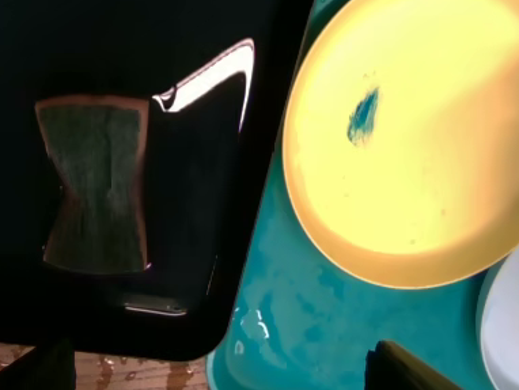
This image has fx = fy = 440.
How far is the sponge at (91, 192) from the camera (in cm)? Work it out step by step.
Physical span ≈ 9.2 cm
Edges: (91, 97), (91, 273)
Span in the image = 273 − 97 = 176 px
Depth = focal length × physical span ÷ span in the image = 440 × 9.2 ÷ 176 = 23.0 cm
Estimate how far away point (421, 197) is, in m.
0.28
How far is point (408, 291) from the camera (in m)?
0.30
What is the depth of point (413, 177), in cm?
27.2
